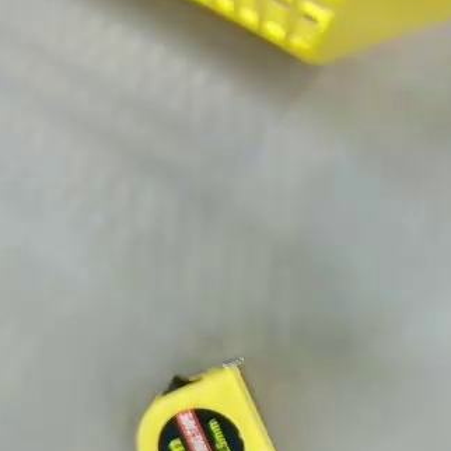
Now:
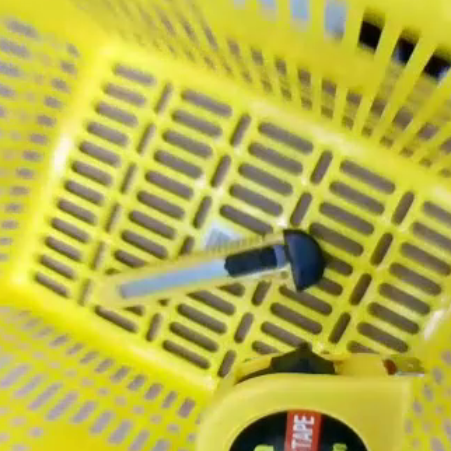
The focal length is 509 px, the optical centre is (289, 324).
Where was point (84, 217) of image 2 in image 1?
out of view
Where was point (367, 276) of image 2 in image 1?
out of view
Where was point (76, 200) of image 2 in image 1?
out of view
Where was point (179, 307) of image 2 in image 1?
out of view
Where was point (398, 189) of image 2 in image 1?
out of view
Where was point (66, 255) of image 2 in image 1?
out of view
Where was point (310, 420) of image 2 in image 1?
moved
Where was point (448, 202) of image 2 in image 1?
out of view
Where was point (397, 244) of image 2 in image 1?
out of view
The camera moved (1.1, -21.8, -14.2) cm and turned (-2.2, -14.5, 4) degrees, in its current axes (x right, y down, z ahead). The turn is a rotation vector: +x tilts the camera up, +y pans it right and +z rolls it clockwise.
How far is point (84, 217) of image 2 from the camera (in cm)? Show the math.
In image 1: out of view, so can't triangulate
Depth by eye ≈ 31.1 cm
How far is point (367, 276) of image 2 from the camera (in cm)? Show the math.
In image 1: out of view, so can't triangulate
Depth by eye ≈ 30.1 cm
